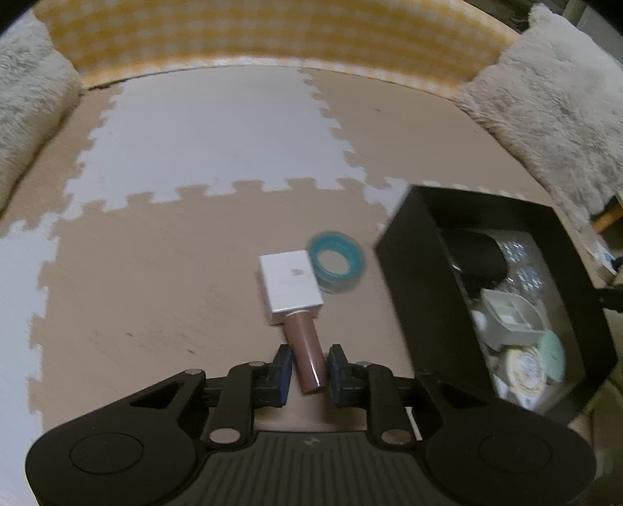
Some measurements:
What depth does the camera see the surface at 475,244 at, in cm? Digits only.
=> 20.8
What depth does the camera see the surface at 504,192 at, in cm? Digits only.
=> 32.4
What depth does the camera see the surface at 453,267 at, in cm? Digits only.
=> 13.9
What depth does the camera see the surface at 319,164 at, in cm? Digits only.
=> 26.0
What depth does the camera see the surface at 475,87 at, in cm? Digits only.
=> 40.4
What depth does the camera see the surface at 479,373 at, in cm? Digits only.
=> 12.2
